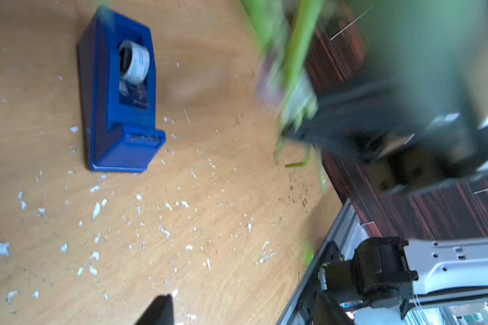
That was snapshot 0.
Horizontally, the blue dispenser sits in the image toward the left.
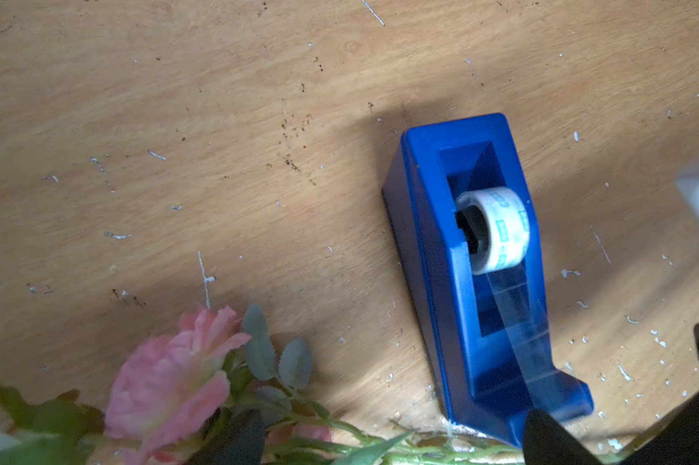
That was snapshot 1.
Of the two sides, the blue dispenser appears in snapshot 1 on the right.
